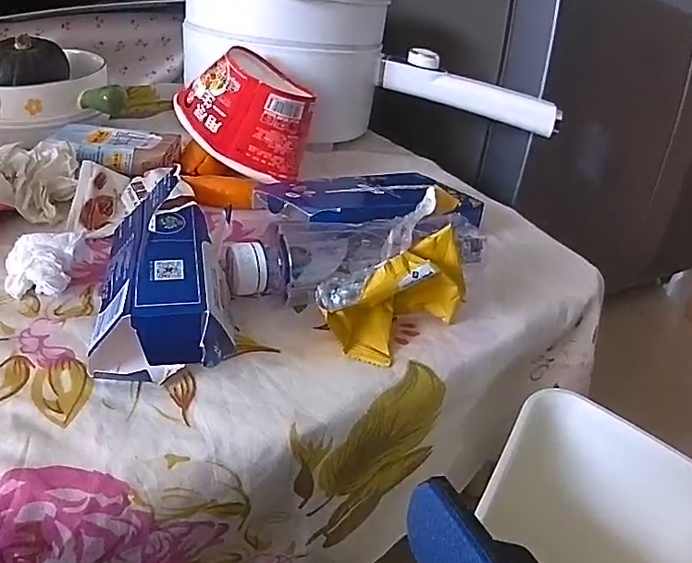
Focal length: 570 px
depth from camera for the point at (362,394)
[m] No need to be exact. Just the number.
0.31
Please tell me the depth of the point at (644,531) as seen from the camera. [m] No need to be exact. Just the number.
0.42
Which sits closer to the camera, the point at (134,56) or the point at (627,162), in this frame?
point at (134,56)
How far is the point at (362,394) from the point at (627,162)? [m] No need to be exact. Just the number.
0.71
